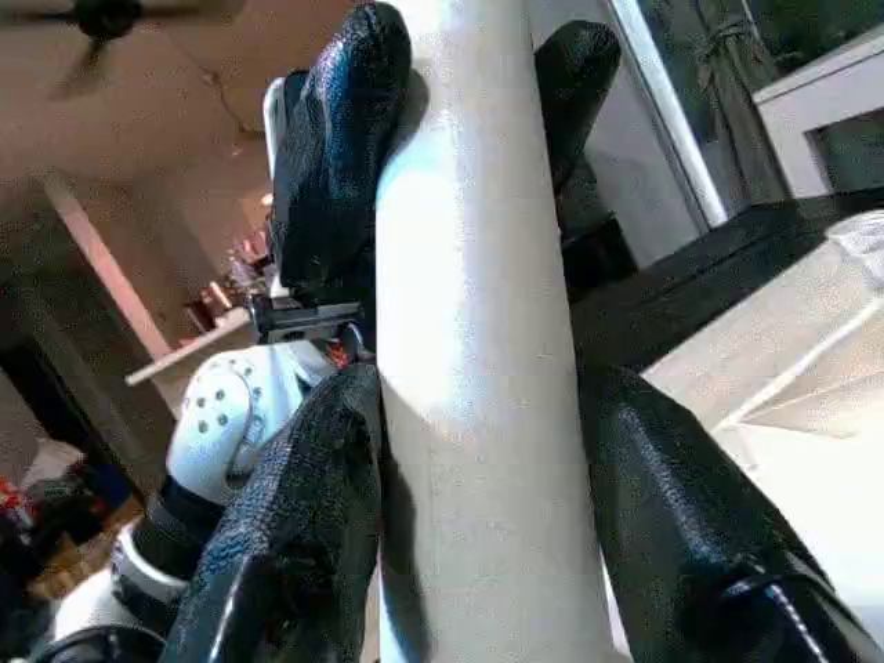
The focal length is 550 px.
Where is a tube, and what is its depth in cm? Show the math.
Location: (477, 347)
Endpoints: (378, 349), (569, 322)
Apparent span = sqrt((569 - 378)**2 + (349 - 322)**2) = 193 px
Physical span ~ 3.8 cm
Distance from the camera = focal length * physical span / apparent span = 550 * 3.8 / 193 = 10.8 cm
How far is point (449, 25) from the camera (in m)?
0.12
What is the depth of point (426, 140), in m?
0.11
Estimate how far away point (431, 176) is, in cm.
10.9
